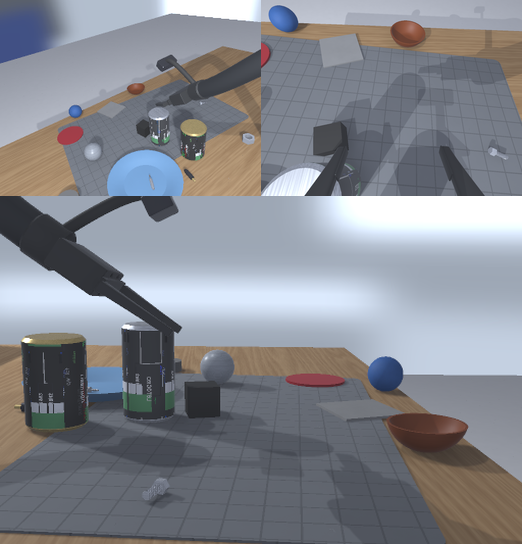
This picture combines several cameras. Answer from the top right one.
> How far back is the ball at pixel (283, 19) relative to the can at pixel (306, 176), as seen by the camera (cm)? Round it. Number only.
20
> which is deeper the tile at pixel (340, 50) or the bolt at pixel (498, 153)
tile
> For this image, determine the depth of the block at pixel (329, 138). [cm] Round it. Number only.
20
